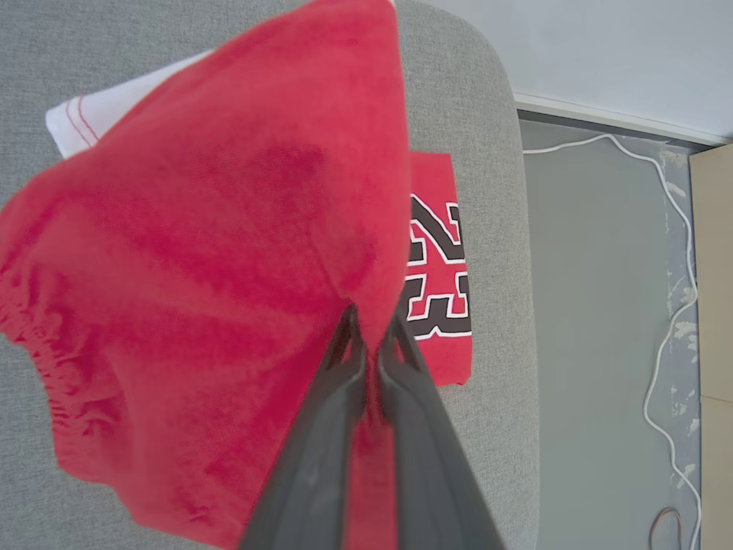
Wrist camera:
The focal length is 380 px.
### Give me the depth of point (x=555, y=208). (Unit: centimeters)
65.1 centimeters

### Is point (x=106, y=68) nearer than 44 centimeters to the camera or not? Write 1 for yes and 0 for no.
1

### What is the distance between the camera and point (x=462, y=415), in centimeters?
26.2 centimeters

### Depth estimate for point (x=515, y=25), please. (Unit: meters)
0.394 meters

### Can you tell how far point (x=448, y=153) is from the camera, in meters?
0.270 meters

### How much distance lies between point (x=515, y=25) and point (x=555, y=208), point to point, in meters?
0.347 meters

